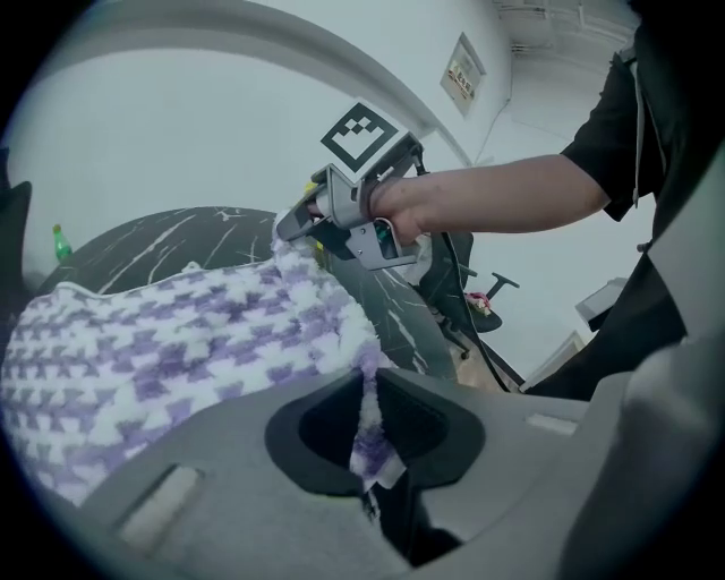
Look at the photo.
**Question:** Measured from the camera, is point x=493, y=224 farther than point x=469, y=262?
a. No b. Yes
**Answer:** a

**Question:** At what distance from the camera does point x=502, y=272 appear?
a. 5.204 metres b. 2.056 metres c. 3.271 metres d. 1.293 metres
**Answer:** d

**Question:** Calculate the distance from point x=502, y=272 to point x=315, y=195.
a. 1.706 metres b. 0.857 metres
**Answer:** a

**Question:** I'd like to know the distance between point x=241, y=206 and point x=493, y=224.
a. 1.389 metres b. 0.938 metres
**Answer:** b

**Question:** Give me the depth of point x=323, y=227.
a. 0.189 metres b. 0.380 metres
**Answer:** a

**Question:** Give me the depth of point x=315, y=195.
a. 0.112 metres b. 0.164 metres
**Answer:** b

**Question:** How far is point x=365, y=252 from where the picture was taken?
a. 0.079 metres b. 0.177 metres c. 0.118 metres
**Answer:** b

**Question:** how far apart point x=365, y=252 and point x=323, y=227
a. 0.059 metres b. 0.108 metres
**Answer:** a

